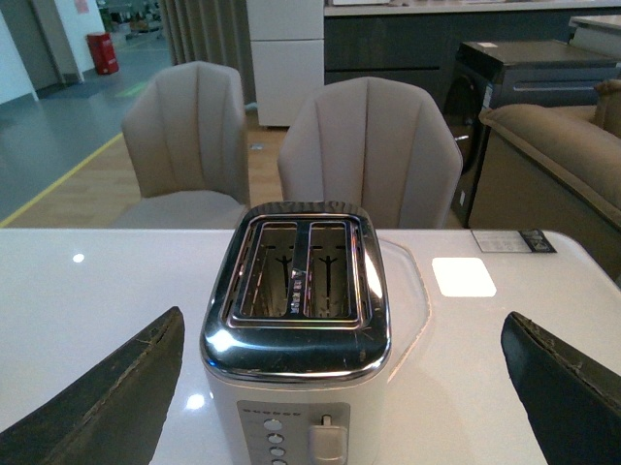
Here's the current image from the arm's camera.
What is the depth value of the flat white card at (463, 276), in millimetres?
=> The flat white card at (463, 276) appears at a camera distance of 650 mm.
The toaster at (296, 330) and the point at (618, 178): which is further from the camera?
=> Measured from the camera, the farther of the toaster at (296, 330) and the point at (618, 178) is the point at (618, 178).
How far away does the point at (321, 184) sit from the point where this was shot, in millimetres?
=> From where the picture was taken, the point at (321, 184) is about 1159 mm away.
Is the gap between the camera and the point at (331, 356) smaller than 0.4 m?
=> Yes
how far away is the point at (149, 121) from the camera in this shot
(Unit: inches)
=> The camera is separated from the point at (149, 121) by 54.5 in.
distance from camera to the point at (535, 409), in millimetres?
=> In camera coordinates, the point at (535, 409) has a depth of 87 mm.
